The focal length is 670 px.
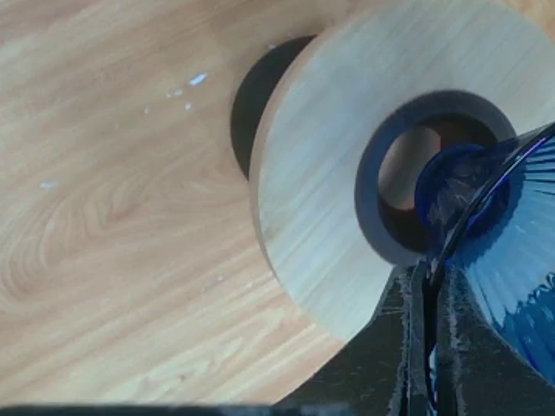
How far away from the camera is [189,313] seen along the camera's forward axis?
35.8cm

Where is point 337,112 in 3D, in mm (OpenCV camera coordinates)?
(18, -28, 195)

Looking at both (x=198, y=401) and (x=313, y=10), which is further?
(x=198, y=401)

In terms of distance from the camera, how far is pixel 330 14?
0.333 m

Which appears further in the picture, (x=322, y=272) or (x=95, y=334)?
(x=95, y=334)

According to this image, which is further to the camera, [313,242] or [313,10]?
[313,10]

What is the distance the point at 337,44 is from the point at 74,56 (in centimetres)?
16.0

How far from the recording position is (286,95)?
0.623 feet

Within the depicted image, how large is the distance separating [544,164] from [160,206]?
208mm

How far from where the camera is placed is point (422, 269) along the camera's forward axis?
138 mm

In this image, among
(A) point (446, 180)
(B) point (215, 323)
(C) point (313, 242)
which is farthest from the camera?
(B) point (215, 323)

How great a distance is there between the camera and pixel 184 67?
32.4 cm

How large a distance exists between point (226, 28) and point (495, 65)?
0.155 m

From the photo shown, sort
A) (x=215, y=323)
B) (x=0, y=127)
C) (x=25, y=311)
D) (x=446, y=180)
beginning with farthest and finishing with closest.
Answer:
(x=215, y=323), (x=25, y=311), (x=0, y=127), (x=446, y=180)

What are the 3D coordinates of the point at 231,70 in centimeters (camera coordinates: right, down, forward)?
(-2.0, -6.5, 33.0)

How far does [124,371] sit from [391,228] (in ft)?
0.648

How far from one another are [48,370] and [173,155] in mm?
117

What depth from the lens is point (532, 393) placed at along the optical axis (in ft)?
0.249

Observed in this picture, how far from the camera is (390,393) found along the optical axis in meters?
0.079

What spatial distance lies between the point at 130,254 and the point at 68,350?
54 mm

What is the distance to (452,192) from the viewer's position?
0.153 meters

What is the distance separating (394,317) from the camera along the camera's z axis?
0.355 feet

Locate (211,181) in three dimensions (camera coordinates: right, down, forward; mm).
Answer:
(-30, -13, 342)
